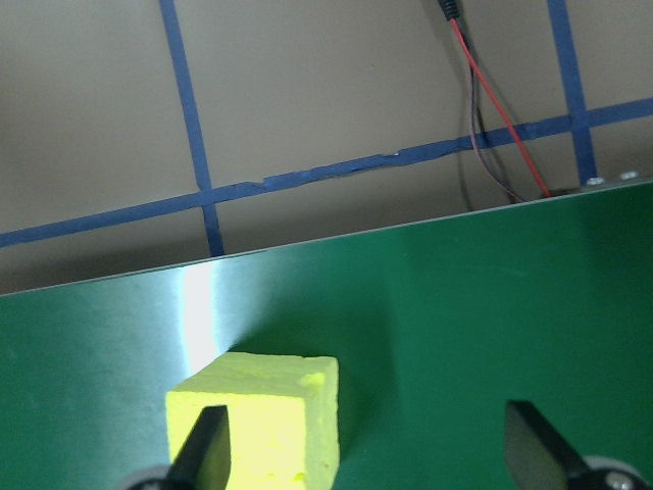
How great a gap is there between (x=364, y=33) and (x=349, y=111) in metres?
0.048

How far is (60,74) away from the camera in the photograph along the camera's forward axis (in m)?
0.328

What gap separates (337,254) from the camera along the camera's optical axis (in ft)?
0.769

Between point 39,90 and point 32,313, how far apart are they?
0.166 metres

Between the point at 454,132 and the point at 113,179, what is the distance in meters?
0.231

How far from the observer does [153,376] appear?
256 mm

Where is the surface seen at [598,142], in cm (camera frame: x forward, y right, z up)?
(27.3, 15.5, 5.9)

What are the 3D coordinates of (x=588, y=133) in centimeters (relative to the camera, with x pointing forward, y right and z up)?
(27.3, 14.9, 6.4)

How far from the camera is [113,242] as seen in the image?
333mm

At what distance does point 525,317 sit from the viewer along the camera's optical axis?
0.222 metres

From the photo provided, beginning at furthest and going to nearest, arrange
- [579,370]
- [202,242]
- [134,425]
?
[202,242], [134,425], [579,370]

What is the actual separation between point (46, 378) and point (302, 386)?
0.164 m

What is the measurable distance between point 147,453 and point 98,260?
14.4 centimetres

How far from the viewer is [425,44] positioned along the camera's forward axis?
11.12 inches

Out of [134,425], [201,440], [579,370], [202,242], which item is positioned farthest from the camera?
[202,242]

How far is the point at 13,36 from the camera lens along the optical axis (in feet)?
1.090

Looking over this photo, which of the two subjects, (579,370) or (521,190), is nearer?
(579,370)

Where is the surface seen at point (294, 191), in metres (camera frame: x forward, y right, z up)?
(0.307, -0.024, 0.034)

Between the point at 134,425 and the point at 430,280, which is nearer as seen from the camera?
the point at 430,280

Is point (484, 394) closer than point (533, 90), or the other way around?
point (484, 394)

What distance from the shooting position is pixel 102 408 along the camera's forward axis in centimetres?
26.3

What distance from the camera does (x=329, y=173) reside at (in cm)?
30.2

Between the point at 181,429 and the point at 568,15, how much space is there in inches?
11.64
